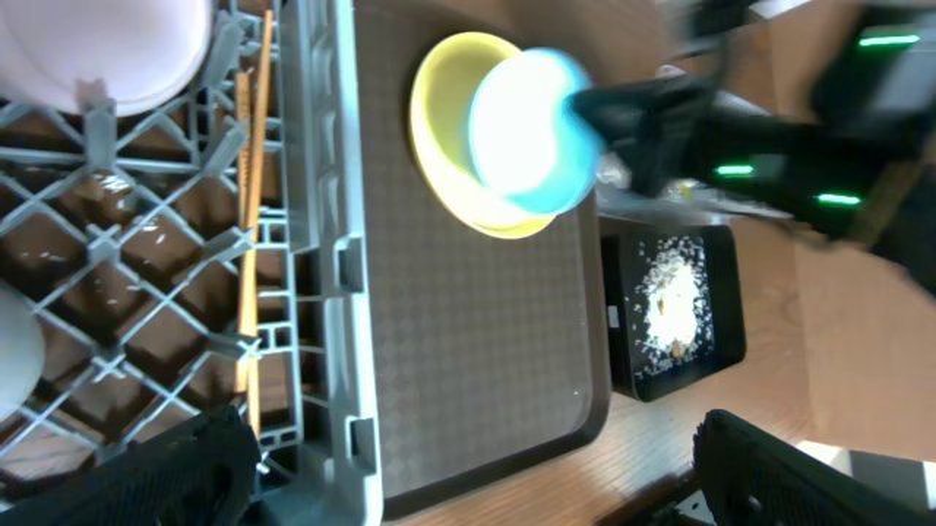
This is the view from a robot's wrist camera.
The TCP must translate sideways to align with the blue bowl seen at column 530, row 133, by 4.8cm right.
In the gripper's forward direction, the gap from the tips to the serving tray seen at column 468, row 322 measures 27.5cm.
The blue bowl seen at column 530, row 133 lies ahead of the gripper tips, along the gripper axis, by 32.8cm.
